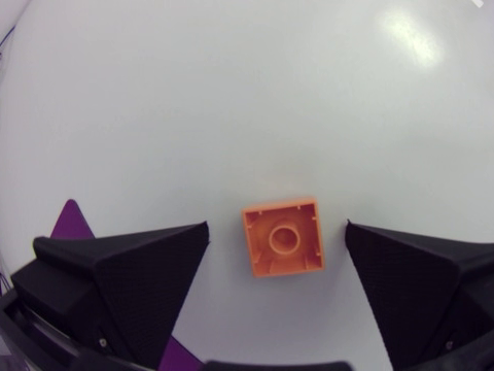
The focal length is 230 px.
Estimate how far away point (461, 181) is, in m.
0.110
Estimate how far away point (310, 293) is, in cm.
11.7
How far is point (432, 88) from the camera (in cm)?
11.3
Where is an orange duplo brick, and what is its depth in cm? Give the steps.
Location: (282, 225)
Endpoints: (247, 243), (320, 233)
Size in pixels = √((320 − 247)² + (243 − 233)²) = 74 px
True size ≈ 3.2 cm
Depth = focal length × true size / size in pixels = 230 × 3.2 / 74 = 9.9 cm
